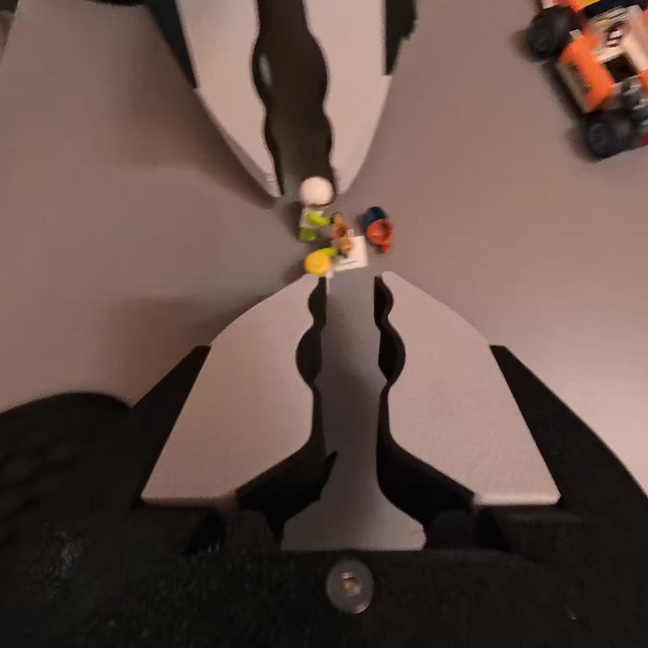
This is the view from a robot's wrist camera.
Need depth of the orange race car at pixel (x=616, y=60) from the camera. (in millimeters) 187mm
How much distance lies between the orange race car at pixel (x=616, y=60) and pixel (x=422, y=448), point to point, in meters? 0.236m
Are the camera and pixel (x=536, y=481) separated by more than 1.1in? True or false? true
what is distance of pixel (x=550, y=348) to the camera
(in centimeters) 17.9cm
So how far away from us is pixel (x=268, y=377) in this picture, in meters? 0.088m
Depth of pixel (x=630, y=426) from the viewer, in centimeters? 16.9cm
